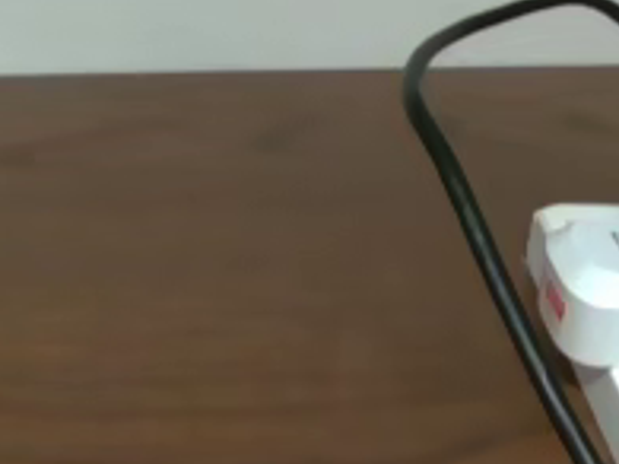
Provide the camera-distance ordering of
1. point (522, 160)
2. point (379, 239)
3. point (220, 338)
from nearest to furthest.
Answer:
point (220, 338) < point (379, 239) < point (522, 160)

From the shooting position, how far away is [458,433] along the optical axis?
0.349 metres

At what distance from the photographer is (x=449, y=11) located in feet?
2.005

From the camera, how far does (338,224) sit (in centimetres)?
46.4

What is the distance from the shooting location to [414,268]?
43.3cm

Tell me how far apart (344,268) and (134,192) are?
11.9 centimetres

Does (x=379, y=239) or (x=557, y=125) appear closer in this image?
(x=379, y=239)

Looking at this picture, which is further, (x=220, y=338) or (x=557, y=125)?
(x=557, y=125)

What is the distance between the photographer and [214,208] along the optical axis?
0.476 m

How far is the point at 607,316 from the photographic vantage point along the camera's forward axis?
0.346m

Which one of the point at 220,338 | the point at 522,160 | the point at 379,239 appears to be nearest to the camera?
the point at 220,338

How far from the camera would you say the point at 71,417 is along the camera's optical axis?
0.355 meters

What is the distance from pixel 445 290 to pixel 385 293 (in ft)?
0.080

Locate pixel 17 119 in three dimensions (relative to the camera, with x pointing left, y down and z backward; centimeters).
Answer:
(16.2, -6.2, -56.0)

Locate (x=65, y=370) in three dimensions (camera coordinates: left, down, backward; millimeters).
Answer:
(91, 51, -375)

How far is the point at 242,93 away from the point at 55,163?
123 millimetres

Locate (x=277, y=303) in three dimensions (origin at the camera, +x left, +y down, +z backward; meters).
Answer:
(0.013, 0.029, -0.413)

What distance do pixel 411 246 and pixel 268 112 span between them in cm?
15.2

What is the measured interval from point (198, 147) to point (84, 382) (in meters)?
0.190

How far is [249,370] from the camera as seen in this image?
0.376 m

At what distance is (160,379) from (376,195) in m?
0.159

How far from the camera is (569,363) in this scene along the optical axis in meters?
0.376

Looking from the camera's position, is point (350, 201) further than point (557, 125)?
No
